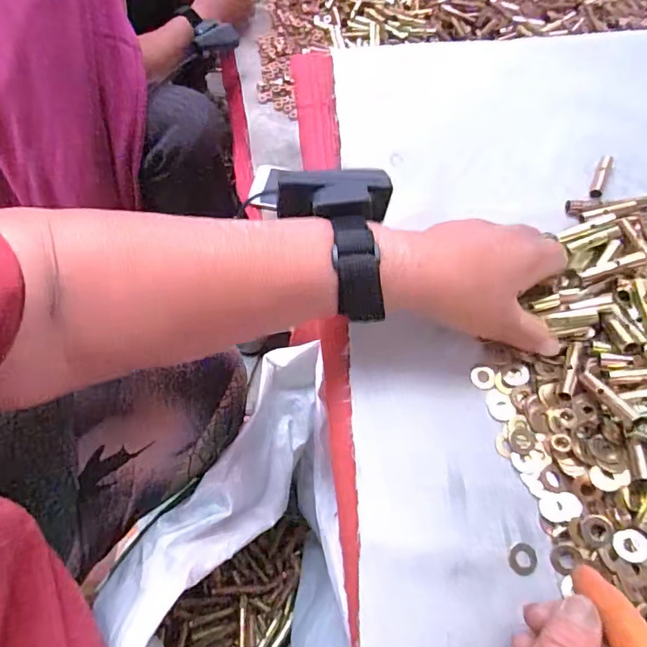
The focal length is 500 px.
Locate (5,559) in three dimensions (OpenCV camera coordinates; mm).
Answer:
(-148, 110, 234)

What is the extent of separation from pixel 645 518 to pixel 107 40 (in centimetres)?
74.6

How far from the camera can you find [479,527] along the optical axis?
0.958 ft

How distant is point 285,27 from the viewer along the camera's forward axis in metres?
0.84

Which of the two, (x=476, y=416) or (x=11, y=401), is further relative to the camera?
(x=476, y=416)

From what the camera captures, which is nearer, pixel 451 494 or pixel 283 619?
pixel 451 494

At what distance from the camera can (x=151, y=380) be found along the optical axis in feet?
1.17

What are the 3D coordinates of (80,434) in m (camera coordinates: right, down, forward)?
(-0.167, 0.076, 0.346)

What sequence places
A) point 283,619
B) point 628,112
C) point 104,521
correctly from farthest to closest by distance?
1. point 283,619
2. point 628,112
3. point 104,521

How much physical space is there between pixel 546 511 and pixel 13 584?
0.28 metres

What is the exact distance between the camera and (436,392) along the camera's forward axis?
0.33 meters

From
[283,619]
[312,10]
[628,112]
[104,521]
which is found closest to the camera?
[104,521]

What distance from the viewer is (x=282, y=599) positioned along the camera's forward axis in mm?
540

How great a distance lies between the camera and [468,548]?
28.5 cm

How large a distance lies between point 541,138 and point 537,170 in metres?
0.04

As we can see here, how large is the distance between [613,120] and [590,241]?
153 millimetres

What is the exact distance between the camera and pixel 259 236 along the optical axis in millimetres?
284

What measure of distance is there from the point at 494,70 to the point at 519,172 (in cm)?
11.4

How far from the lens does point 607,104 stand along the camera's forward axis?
17.71 inches

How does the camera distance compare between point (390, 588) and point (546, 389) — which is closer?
point (390, 588)

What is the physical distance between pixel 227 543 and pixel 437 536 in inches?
7.82

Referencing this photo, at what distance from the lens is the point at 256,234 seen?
11.21 inches

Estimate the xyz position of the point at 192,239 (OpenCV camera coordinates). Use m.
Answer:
(-0.074, -0.048, 0.283)
